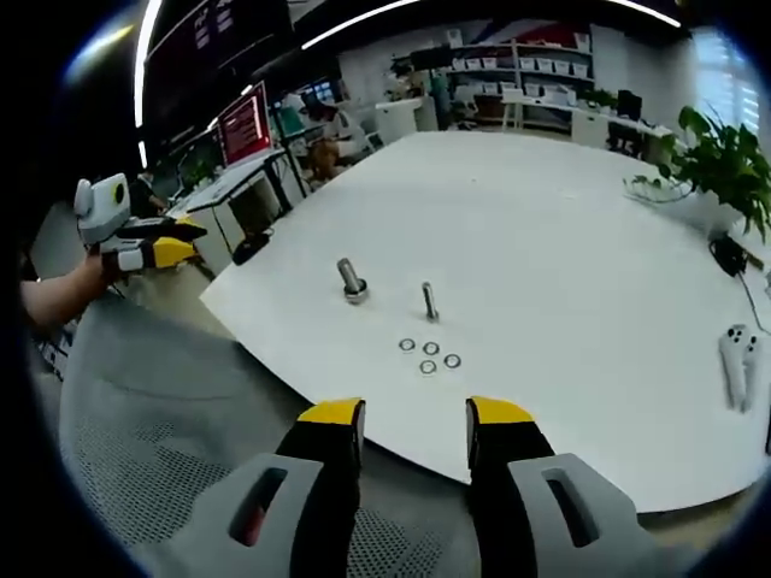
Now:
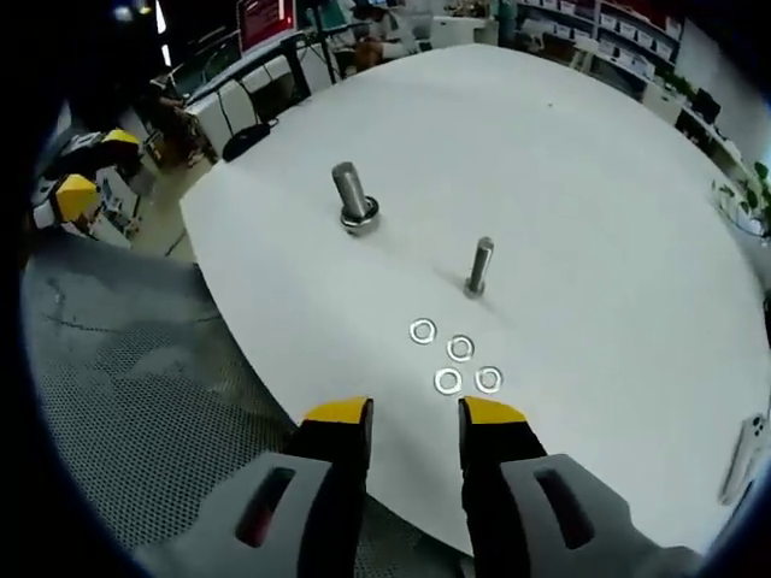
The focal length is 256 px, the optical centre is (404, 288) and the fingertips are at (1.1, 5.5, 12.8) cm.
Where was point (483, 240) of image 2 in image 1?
[424, 282]
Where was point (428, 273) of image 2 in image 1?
[404, 315]
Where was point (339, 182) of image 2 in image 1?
[341, 270]
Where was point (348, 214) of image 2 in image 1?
[349, 290]
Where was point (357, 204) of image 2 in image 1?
[353, 283]
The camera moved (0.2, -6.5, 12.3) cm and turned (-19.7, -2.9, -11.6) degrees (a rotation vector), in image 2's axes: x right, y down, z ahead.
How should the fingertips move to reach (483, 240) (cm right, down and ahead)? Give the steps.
In image 1: (424, 282)
Lens distortion: too large to triangulate
Estimated depth ≈ 13.8 cm
Right of the camera ≈ 4.5 cm
Down from the camera ≈ -2.7 cm
Offset = (right, down, depth) − fingertips = (4.5, -2.7, 13.8) − (1.1, 5.5, 12.8) = (3.4, -8.2, 1.0) cm
Is that point where the fingertips would close? no
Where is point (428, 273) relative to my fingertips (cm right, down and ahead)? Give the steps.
In image 1: (404, 315)
Lens distortion: small
Without the rotation = (404, 315) rotated by (19.7, 2.9, 11.6) degrees = (421, 227)
Disparity in y = 227 − 273 = -46 px
Pixels from centre = 227 − 288 = -61 px
Depth = (focal length × move down − pixels from centre × move ahead) / disparity = (256 × (-6.5) − (-61) × 12.3) / (-46) = (-1664 − (-750.3)) / (-46) = -913.7 / (-46) = 19.9 cm
Right of the camera = (x − centre x) × depth / focal length = (428 − 404) × 19.9 / 256 = 1.9 cm
Down from the camera = (y − centre y) × depth / focal length = (273 − 288) × 19.9 / 256 = -1.2 cm
Offset = (right, down, depth) − fingertips = (1.9, -1.2, 19.9) − (1.1, 5.5, 12.8) = (0.8, -6.7, 7.1) cm
Is that point where the fingertips would close? no
